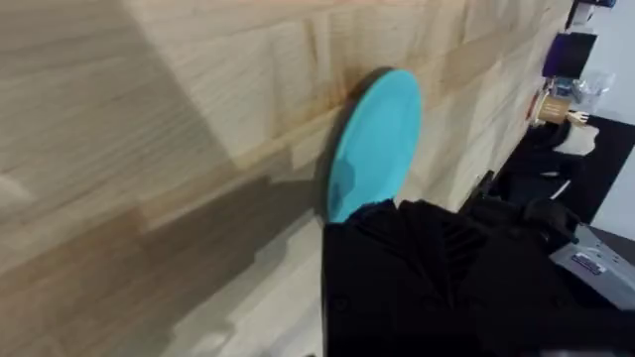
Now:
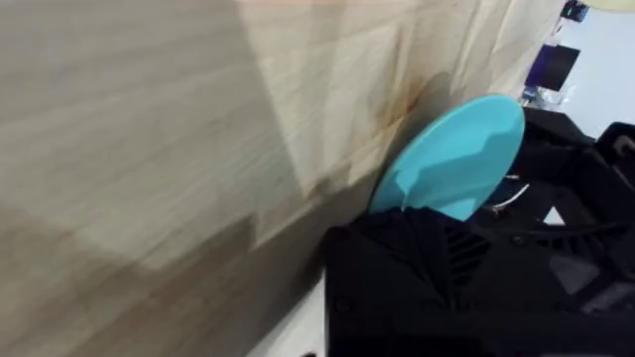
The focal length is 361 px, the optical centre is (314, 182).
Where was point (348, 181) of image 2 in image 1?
[291, 159]
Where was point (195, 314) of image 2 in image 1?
[140, 255]
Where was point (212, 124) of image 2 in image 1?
[117, 98]
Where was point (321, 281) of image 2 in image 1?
[289, 254]
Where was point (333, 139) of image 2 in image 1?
[256, 118]
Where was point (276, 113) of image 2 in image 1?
[181, 93]
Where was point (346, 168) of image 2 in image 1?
[284, 145]
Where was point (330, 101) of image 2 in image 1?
[241, 85]
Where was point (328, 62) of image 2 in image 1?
[228, 53]
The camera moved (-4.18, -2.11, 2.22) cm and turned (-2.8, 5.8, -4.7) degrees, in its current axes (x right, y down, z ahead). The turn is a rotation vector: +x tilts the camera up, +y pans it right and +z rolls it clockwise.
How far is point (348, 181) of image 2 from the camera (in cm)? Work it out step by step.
Same point in image 1: (291, 159)
Lens distortion: small
With the camera's turn undone = (291, 159) rotated by (2.8, -5.8, 4.7) degrees = (257, 138)
Disparity in x = 257 - 348 = -91 px
Pixels from centre = 257 - 314 = -57 px
Depth = (focal length * move right - pixels from centre * move ahead) / disparity = (361 * (-4.18) - (-57) * 2.22) / (-91) = (-1508.98 - (-126.54)) / (-91) = -1382.44 / (-91) = 15.2 cm
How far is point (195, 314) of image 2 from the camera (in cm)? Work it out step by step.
Same point in image 1: (140, 255)
Lens distortion: small
With the camera's turn undone = (140, 255) rotated by (2.8, -5.8, 4.7) degrees = (89, 224)
Disparity in x = 89 - 195 = -106 px
Pixels from centre = 89 - 314 = -225 px
Depth = (focal length * move right - pixels from centre * move ahead) / disparity = (361 * (-4.18) - (-225) * 2.22) / (-106) = (-1508.98 - (-499.5)) / (-106) = -1009.48 / (-106) = 9.5 cm
